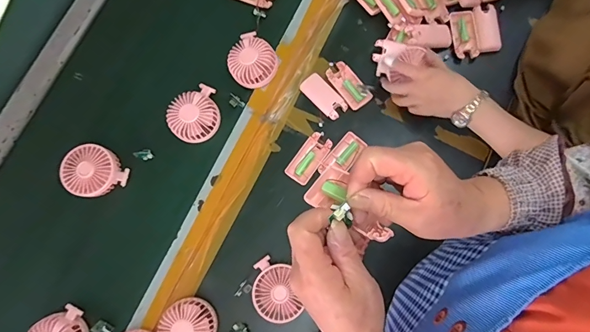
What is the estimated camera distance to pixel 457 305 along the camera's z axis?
0.958ft

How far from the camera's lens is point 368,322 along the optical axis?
27.6 centimetres

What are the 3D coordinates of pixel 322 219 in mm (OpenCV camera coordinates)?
(21, 39, 283)

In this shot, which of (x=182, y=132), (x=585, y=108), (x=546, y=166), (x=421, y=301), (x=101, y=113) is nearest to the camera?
(x=546, y=166)

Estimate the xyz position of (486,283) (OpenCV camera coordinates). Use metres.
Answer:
(0.143, 0.087, 0.274)

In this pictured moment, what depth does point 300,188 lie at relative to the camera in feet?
2.24

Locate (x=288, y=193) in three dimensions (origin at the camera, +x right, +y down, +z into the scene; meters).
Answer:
(-0.010, 0.048, 0.684)

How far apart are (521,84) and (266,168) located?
500 mm

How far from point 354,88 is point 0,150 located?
0.66m

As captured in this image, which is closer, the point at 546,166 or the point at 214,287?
the point at 546,166

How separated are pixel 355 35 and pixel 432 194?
0.56 meters

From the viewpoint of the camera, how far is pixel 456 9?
0.72 metres

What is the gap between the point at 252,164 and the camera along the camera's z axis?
0.70 m

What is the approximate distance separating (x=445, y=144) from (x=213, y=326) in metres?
0.51

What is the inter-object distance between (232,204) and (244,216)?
2.9cm

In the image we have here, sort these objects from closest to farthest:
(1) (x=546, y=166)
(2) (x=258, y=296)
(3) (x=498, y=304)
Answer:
(3) (x=498, y=304) < (1) (x=546, y=166) < (2) (x=258, y=296)

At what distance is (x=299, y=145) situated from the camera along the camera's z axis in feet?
2.32

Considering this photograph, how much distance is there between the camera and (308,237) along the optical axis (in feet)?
0.89

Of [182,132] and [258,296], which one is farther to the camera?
[182,132]

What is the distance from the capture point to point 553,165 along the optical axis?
0.29 meters

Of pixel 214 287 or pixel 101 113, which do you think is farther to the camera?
pixel 101 113

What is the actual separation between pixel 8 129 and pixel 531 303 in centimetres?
87.2

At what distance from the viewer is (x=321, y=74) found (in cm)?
72.5
